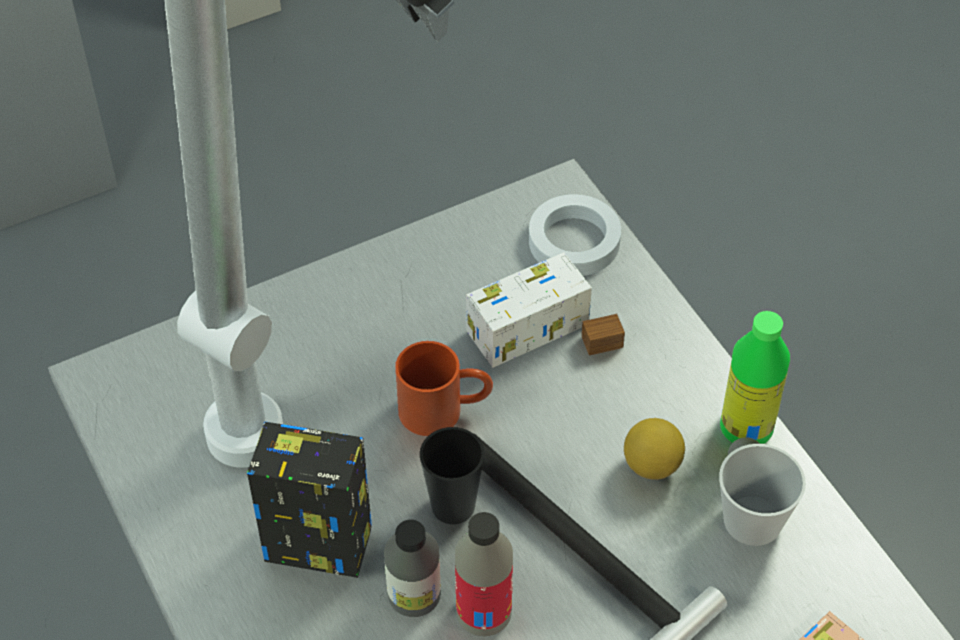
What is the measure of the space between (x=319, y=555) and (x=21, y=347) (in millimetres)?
1393

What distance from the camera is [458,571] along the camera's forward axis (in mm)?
1682

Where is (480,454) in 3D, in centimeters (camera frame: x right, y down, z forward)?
(0.1, 14.0, 178.3)

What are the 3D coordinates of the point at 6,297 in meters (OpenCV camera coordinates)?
(-0.847, -0.040, 3.070)

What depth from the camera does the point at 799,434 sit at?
113.36 inches

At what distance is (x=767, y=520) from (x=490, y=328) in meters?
0.379

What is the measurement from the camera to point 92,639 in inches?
104.10

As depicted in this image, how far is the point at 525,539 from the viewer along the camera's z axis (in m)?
1.826

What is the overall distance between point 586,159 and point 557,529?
1.565 meters

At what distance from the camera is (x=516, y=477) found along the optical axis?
1.845 metres

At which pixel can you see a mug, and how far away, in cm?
(428, 374), 193.2 cm

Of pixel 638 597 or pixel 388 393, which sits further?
pixel 388 393

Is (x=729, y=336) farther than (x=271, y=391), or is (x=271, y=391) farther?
(x=729, y=336)

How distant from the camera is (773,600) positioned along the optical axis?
1.780m

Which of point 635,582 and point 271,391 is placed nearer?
point 635,582

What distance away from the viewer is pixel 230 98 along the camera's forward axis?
5.013 ft

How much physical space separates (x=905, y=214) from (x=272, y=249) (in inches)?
46.17

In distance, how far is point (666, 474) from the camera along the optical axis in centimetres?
184.1
